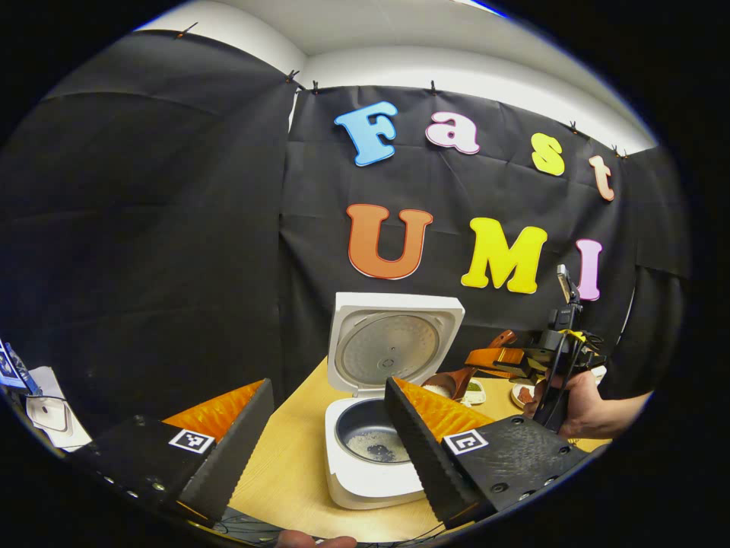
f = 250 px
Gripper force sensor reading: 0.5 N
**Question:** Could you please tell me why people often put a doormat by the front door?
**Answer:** People use a doormat so that they can wipe dirt and moisture off their shoes before coming inside.

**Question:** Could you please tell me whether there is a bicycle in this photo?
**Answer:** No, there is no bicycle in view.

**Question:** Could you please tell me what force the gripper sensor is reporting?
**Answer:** The gripper force sensor is reporting 0.5 N.

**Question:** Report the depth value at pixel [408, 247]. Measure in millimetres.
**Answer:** 852

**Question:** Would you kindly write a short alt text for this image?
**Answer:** A fisheye view past two gripper jaws shows an open white rice cooker on a wooden table, with colourful letters on a black backdrop behind it.

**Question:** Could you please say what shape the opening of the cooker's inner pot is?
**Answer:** The opening of the inner pot is round.

